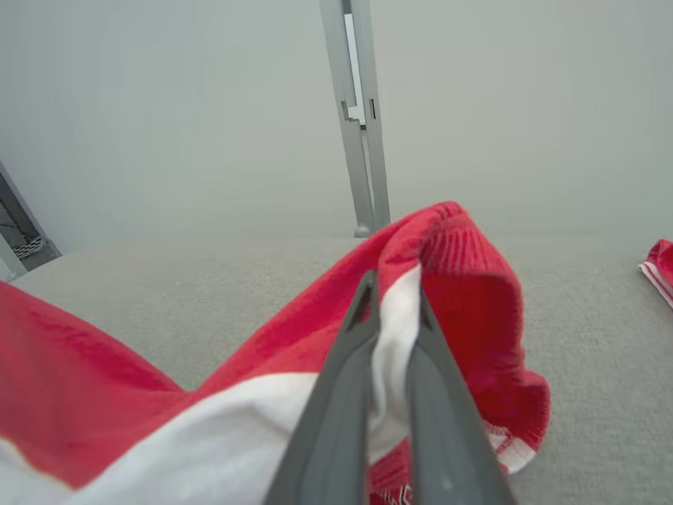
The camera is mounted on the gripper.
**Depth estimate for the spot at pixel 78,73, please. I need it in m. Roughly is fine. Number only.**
0.79

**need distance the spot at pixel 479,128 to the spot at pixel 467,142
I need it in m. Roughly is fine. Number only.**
0.03

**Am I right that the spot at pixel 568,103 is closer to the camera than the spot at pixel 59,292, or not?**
No.

